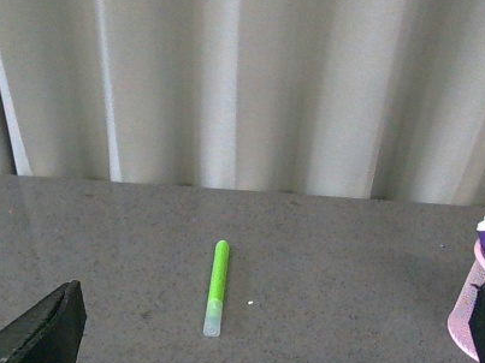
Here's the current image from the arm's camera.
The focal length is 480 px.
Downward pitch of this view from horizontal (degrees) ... 28 degrees
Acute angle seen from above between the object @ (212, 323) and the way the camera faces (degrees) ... 1 degree
